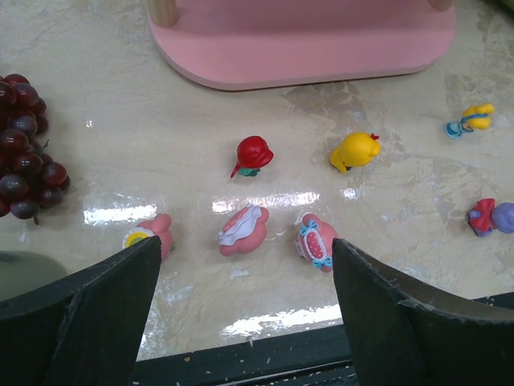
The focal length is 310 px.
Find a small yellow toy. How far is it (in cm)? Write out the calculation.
Position in the image: (359, 148)
Edges: (336, 167), (374, 135)
Size in the image = √((374 − 336)² + (167 − 135)²) = 50 px
Real size ≈ 5.5 cm
Depth = focal length × real size ÷ size in the image = 310 × 5.5 ÷ 50 = 34.1 cm
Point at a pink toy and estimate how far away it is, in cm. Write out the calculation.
Position in the image: (243, 233)
Edges: (223, 254), (266, 210)
Size in the image = √((266 − 223)² + (254 − 210)²) = 62 px
Real size ≈ 5.7 cm
Depth = focal length × real size ÷ size in the image = 310 × 5.7 ÷ 62 = 28.5 cm
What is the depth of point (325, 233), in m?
0.296
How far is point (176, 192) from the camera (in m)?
0.333
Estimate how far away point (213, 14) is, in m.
0.351
